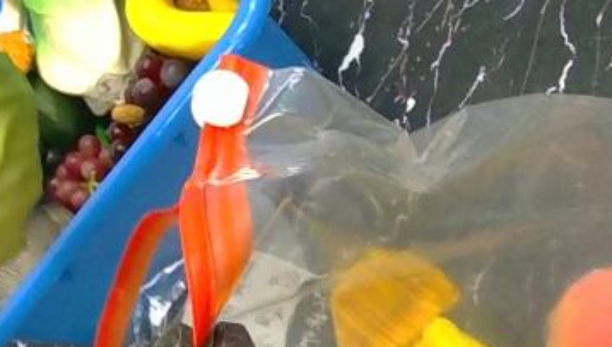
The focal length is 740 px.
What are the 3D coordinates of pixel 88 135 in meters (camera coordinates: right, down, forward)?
(-0.184, -0.031, 0.618)

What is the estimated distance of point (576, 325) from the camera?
1.091 ft

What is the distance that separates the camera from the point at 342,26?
0.528 m

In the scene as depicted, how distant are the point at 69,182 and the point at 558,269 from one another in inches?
15.26

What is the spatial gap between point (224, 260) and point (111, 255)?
1.063 ft

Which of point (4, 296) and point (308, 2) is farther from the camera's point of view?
point (308, 2)

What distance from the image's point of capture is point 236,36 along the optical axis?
1.277ft

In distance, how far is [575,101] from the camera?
40.0cm

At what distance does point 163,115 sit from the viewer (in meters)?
0.400

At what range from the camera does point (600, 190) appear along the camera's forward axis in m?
0.374

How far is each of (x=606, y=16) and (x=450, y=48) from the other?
0.088 metres

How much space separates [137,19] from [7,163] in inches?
14.39

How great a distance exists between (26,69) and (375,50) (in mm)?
288

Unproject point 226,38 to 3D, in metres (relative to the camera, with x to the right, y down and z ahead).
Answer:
(-0.042, -0.069, 0.392)

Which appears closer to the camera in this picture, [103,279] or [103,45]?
[103,279]

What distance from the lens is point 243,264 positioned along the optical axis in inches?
5.47

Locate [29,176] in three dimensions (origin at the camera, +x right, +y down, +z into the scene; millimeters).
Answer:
(-79, 1, 206)

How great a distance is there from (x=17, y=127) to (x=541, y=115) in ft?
0.947

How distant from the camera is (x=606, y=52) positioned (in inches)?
15.95

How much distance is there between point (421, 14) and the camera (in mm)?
490
